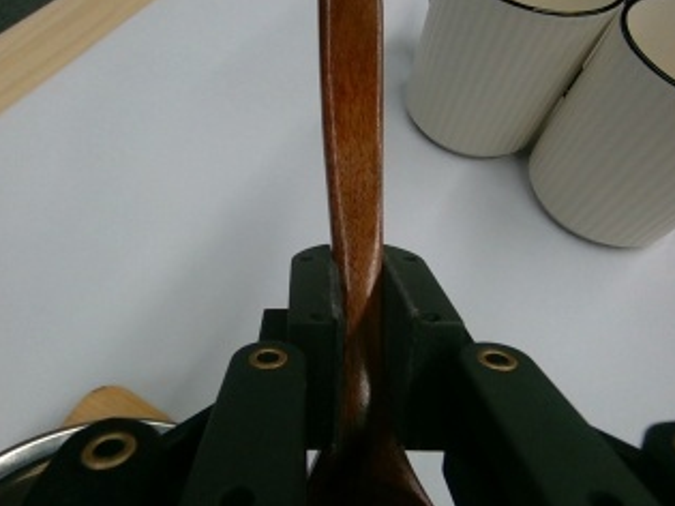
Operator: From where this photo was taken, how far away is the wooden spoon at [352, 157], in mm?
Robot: 96 millimeters
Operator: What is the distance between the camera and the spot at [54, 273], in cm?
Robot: 21.7 centimeters
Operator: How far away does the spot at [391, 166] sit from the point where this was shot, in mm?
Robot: 276 millimeters
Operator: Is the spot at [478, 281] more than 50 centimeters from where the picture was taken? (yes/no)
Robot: no
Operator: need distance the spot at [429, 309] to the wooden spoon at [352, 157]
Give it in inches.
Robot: 1.4 inches
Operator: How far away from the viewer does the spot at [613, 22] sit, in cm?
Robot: 21.1 centimeters
